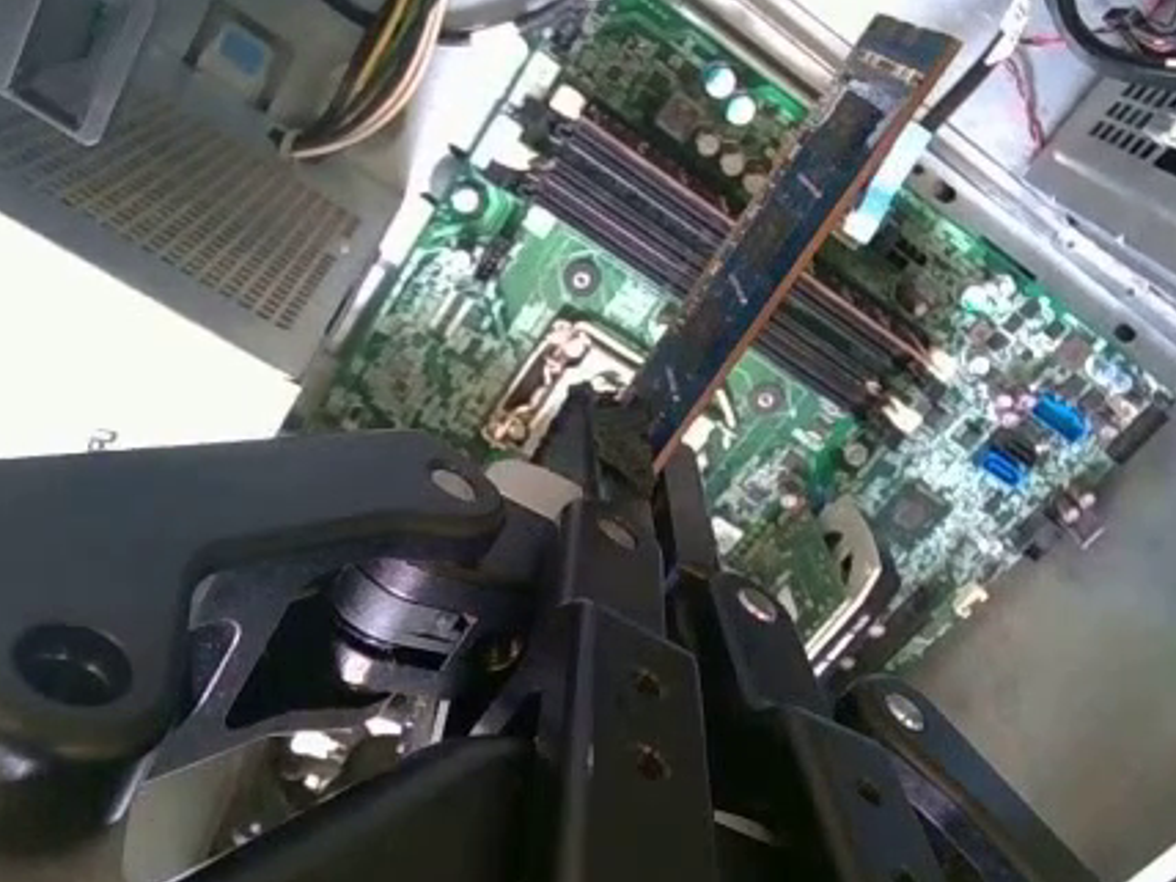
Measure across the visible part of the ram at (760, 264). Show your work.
Real span ≈ 6.3 cm
Edges: (648, 429), (922, 27)
Apparent span = √((922 − 648)² + (429 − 27)²) = 486 px
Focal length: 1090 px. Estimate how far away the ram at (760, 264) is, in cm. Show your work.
Depth = focal length × real span / apparent span = 1090 × 6.3 / 486 = 14.1 cm
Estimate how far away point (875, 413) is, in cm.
35.9
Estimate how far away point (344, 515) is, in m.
0.10
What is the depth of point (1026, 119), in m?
0.34
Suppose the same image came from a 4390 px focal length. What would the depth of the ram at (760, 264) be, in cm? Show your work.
Depth = focal length × real span / apparent span = 4390 × 6.3 / 486 = 56.9 cm
